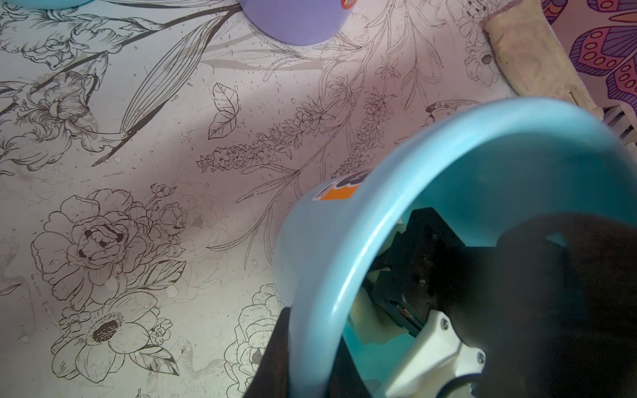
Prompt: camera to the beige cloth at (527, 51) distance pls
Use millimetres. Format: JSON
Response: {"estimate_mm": 367}

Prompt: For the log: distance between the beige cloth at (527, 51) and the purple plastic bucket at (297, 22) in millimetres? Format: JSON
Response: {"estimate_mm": 394}

